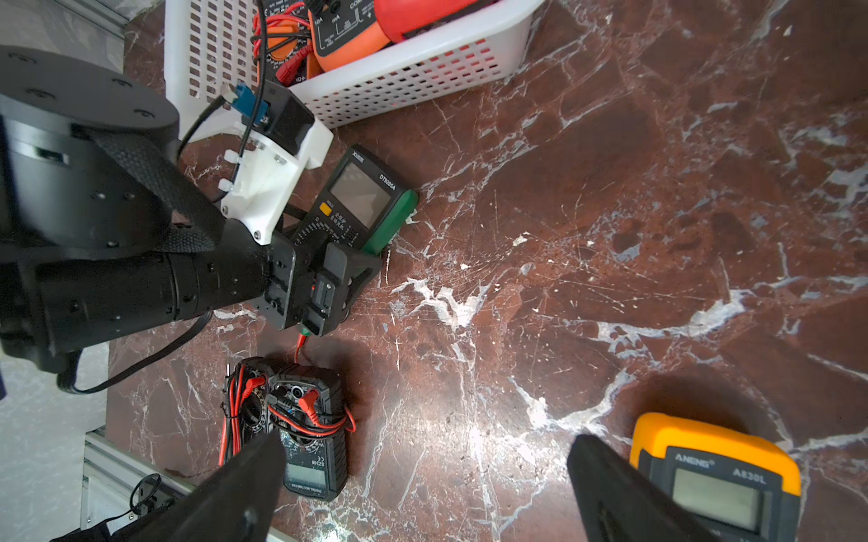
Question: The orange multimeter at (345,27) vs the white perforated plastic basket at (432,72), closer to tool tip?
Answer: The white perforated plastic basket

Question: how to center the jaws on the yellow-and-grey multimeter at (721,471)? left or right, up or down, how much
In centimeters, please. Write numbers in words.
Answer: Right sixteen centimetres and down eight centimetres

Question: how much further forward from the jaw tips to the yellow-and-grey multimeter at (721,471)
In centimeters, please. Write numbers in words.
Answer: Four centimetres

